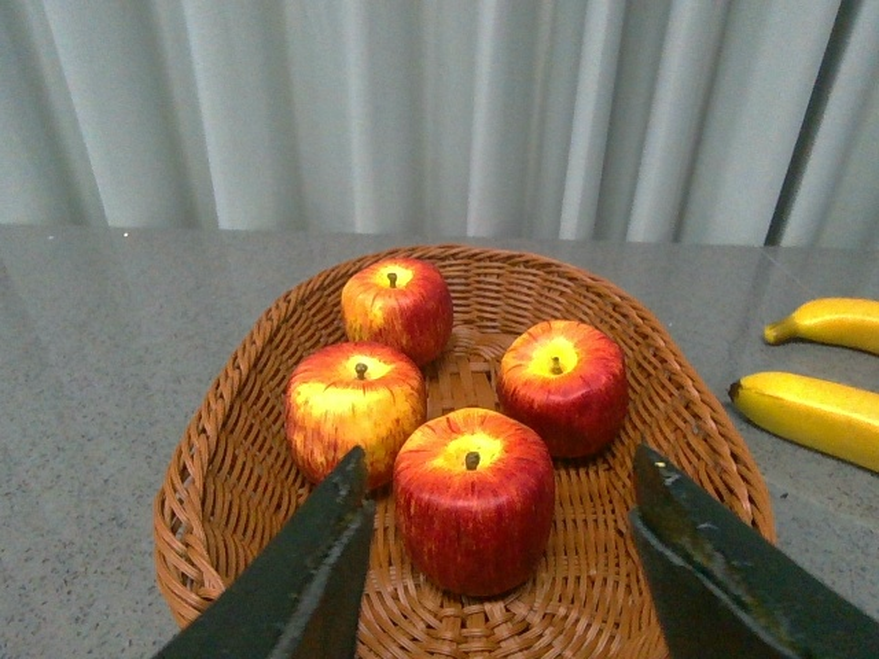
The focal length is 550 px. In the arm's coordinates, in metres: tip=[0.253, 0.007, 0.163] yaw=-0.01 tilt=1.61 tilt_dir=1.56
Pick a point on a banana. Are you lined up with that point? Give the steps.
Banana: pixel (831, 418)
Going straight down, the gripper lands: below the image
Error right in the image ≈ 0.219 m
Error up in the image ≈ 0.171 m
Image right, in the arm's axes = (cos(yaw), sin(yaw)) = (cos(-0.01), sin(-0.01)) = (1.000, -0.010)
Image up, in the arm's axes = (-sin(yaw), cos(yaw)) = (0.010, 1.000)
Move = error right · image right + error up · image up = 0.219 · (1.000, -0.010) + 0.171 · (0.010, 1.000) = (0.221, 0.169) m
Goal = tip + move = (0.253, 0.007) + (0.221, 0.169) = (0.474, 0.176) m
Distance to move = √(0.221² + 0.169²) = 0.278 m
Lined up (within 0.02 m)? 0.278 ≥ 0.02, so no
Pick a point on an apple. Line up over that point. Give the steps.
Apple: pixel (474, 477)
Going straight down, the gripper lands: below the image
Error right in the image ≈ 0.007 m
Error up in the image ≈ 0.076 m
Image right, in the arm's axes = (cos(yaw), sin(yaw)) = (cos(-0.01), sin(-0.01)) = (1.000, -0.010)
Image up, in the arm's axes = (-sin(yaw), cos(yaw)) = (0.010, 1.000)
Move = error right · image right + error up · image up = 0.007 · (1.000, -0.010) + 0.076 · (0.010, 1.000) = (0.008, 0.076) m
Goal = tip + move = (0.253, 0.007) + (0.008, 0.076) = (0.261, 0.083) m
Distance to move = √(0.008² + 0.076²) = 0.076 m
Lined up before the move (within 0.02 m)? 0.076 ≥ 0.02, so no
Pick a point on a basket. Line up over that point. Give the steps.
Basket: pixel (234, 486)
Going straight down, the gripper lands: below the image
Error right in the image ≈ -0.093 m
Error up in the image ≈ 0.098 m
Image right, in the arm's axes = (cos(yaw), sin(yaw)) = (cos(-0.01), sin(-0.01)) = (1.000, -0.010)
Image up, in the arm's axes = (-sin(yaw), cos(yaw)) = (0.010, 1.000)
Move = error right · image right + error up · image up = -0.093 · (1.000, -0.010) + 0.098 · (0.010, 1.000) = (-0.092, 0.099) m
Goal = tip + move = (0.253, 0.007) + (-0.092, 0.099) = (0.161, 0.106) m
Distance to move = √((-0.092)² + 0.099²) = 0.135 m
Lined up before the move (within 0.02 m)? 0.135 ≥ 0.02, so no
